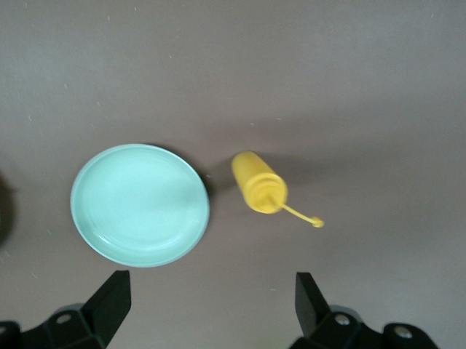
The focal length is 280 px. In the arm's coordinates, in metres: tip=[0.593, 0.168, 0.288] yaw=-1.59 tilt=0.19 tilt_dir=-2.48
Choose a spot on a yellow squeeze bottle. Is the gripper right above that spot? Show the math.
Yellow squeeze bottle: pixel (258, 182)
Where the gripper would land: (203, 166)
Gap right in the image ≈ 0.057 m
Gap up in the image ≈ 0.011 m (as if seen from straight overhead; perspective puts the point's pixel below the landing spot)
Image right, in the arm's axes = (cos(yaw), sin(yaw)) = (cos(-1.59), sin(-1.59)) = (-0.019, -1.000)
Image up, in the arm's axes = (-sin(yaw), cos(yaw)) = (1.000, -0.019)
Move = gap right × image right + gap up × image up = 0.057 × (-0.019, -1.000) + 0.011 × (1.000, -0.019) = (0.010, -0.057) m
Target = tip + move = (0.593, 0.168) + (0.010, -0.057) = (0.603, 0.111) m
Length of the move = √(0.010² + (-0.057)²) = 0.058 m
Lined up (within 0.02 m)? 0.058 ≥ 0.02, so no
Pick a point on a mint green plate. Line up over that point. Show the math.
Mint green plate: pixel (140, 205)
Where the gripper would land: (203, 166)
Gap right in the image ≈ -0.103 m
Gap up in the image ≈ -0.057 m
Image right, in the arm's axes = (cos(yaw), sin(yaw)) = (cos(-1.59), sin(-1.59)) = (-0.019, -1.000)
Image up, in the arm's axes = (-sin(yaw), cos(yaw)) = (1.000, -0.019)
Move = gap right × image right + gap up × image up = -0.103 × (-0.019, -1.000) + (-0.057) × (1.000, -0.019) = (-0.055, 0.104) m
Target = tip + move = (0.593, 0.168) + (-0.055, 0.104) = (0.538, 0.272) m
Length of the move = √((-0.055)² + 0.104²) = 0.118 m
Lined up to begin with (within 0.02 m)? 0.118 ≥ 0.02, so no
